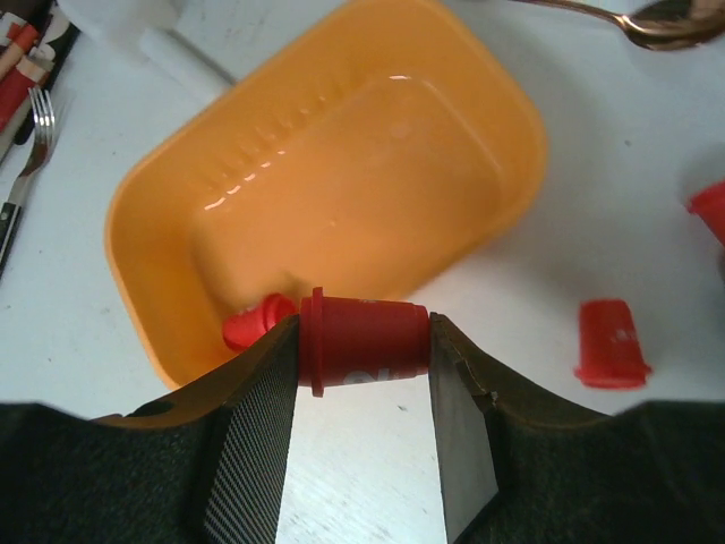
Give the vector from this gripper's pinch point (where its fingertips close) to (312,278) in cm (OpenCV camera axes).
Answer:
(-3.0, -1.6, 14.9)

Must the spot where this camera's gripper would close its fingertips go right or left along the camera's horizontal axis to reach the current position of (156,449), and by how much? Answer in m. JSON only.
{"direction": "left", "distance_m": 0.017}

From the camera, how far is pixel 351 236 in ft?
0.969

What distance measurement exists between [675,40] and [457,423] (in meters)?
0.282

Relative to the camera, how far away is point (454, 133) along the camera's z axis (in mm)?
287

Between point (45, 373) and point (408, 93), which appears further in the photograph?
point (45, 373)

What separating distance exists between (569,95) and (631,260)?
110 millimetres

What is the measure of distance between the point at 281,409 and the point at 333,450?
180mm

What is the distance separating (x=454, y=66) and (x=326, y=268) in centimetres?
14.6

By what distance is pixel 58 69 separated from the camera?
39.6 cm

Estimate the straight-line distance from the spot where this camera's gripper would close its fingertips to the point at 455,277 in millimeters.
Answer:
143

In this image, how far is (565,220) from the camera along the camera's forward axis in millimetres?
265

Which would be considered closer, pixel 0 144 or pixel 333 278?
pixel 333 278

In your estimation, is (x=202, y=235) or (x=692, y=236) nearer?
(x=692, y=236)

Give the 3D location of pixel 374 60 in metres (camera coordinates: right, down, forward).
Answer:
(0.006, -0.140, 0.291)

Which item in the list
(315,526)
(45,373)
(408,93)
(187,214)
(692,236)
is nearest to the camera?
(692,236)

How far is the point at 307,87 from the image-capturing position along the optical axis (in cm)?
28.6

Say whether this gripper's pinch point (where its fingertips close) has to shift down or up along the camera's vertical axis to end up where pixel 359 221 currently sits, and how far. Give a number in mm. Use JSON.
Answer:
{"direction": "up", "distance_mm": 53}

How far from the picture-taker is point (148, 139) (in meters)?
0.359

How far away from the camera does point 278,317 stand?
0.879ft

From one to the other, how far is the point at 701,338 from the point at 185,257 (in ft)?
1.068

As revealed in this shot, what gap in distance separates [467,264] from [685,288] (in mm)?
119

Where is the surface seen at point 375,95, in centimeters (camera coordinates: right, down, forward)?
(0.7, -12.3, 30.6)

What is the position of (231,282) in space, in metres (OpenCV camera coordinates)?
(-0.094, 0.006, 0.313)

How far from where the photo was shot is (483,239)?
0.696ft

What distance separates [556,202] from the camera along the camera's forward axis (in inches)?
10.57

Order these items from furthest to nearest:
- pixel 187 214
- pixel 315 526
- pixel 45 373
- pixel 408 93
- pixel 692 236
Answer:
pixel 45 373
pixel 187 214
pixel 408 93
pixel 315 526
pixel 692 236
